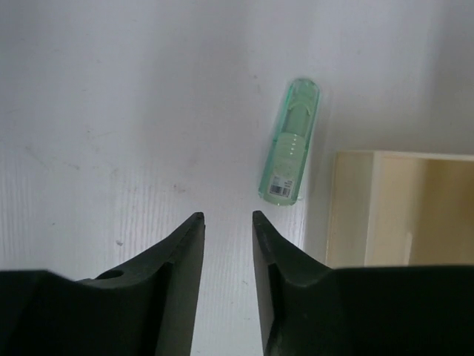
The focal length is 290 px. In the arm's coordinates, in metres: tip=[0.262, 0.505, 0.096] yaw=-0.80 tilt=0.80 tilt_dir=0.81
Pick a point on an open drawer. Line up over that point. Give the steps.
Open drawer: at (400, 216)
Where the gripper would land: (236, 199)
Error right in the image ≈ 0.117 m
Error up in the image ≈ -0.012 m
Image right, in the arm's axes = (cos(yaw), sin(yaw)) = (cos(-0.80), sin(-0.80)) = (0.697, -0.717)
Image up, in the arm's axes = (-sin(yaw), cos(yaw)) = (0.717, 0.697)
Move = error right · image right + error up · image up = 0.117 · (0.697, -0.717) + (-0.012) · (0.717, 0.697) = (0.073, -0.092) m
Goal = tip + move = (0.262, 0.505) + (0.073, -0.092) = (0.335, 0.413) m
Distance to move = √(0.073² + (-0.092)²) = 0.117 m
Lined up before moving (within 0.02 m)? 0.117 ≥ 0.02, so no
